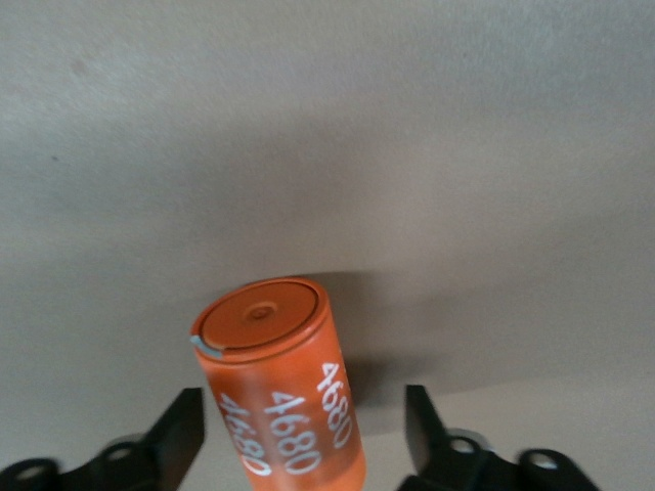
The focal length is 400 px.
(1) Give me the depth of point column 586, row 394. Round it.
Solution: 17 centimeters
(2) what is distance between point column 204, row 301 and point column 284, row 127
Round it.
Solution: 7 centimeters
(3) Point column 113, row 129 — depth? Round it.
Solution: 13 centimeters
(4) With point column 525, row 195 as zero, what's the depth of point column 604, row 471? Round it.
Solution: 5 centimeters
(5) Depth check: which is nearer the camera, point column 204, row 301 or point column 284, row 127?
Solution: point column 284, row 127
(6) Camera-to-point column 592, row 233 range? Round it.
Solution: 14 centimeters
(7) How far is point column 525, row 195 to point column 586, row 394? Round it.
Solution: 10 centimeters
